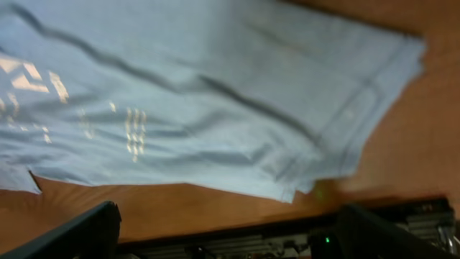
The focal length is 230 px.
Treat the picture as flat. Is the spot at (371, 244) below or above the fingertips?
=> In the picture, the spot at (371, 244) is below the fingertips.
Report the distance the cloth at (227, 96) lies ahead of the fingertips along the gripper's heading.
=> Close to 15.4 centimeters.
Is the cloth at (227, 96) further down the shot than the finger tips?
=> No.
